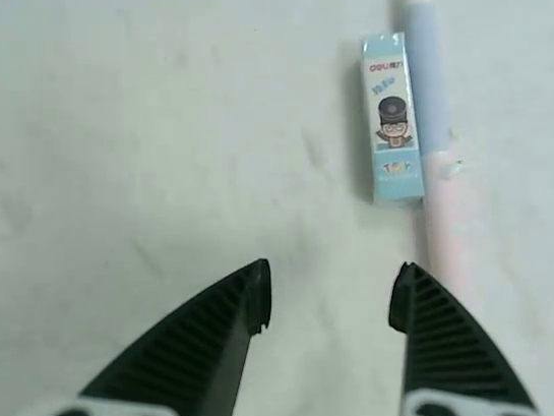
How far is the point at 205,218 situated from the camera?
0.183 meters

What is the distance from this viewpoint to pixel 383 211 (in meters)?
0.172

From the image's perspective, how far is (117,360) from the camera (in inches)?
3.64

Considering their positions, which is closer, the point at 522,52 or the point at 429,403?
the point at 429,403

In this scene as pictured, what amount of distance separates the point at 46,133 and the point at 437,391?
0.593 ft

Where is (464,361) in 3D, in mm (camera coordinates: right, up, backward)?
(36, -30, -88)

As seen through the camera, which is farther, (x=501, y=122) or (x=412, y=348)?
(x=501, y=122)

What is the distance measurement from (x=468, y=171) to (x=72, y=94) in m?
0.163

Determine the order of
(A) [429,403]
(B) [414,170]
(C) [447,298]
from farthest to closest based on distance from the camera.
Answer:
(B) [414,170] > (C) [447,298] > (A) [429,403]

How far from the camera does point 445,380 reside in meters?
0.084

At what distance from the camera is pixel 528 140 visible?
6.58 inches

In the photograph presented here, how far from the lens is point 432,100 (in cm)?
15.5

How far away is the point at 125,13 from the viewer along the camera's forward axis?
0.652ft

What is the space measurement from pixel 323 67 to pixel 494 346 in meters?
0.128

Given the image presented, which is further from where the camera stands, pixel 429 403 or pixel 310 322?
pixel 310 322

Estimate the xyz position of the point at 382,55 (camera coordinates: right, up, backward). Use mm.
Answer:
(36, 52, -156)

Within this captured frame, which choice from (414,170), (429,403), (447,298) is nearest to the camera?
(429,403)

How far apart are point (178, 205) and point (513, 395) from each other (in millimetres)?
137

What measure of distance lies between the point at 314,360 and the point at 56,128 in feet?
0.462

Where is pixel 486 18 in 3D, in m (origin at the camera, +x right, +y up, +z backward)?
(0.082, 0.074, -0.176)

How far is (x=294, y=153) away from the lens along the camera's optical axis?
18.1cm

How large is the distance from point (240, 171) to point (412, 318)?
10.1 centimetres

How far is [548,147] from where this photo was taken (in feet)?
0.545
